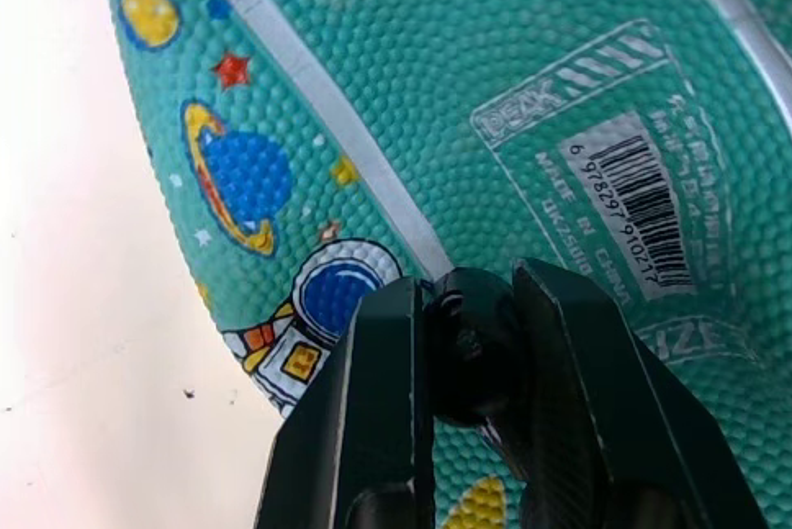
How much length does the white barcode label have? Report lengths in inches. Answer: 1.1 inches
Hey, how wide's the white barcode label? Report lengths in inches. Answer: 0.4 inches
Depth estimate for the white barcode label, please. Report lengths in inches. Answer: 3.5 inches
